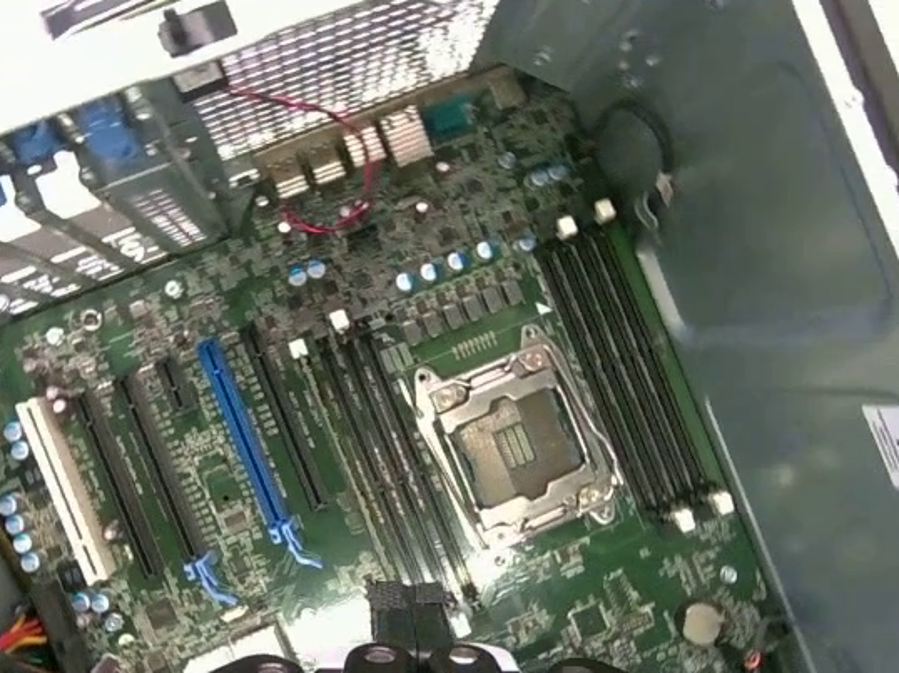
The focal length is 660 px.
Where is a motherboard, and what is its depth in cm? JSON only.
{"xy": [293, 418], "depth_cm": 30.5}
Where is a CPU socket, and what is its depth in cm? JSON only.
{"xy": [512, 435], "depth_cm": 31.6}
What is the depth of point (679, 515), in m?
0.30
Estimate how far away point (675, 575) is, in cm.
32.1
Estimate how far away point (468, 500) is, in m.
0.31
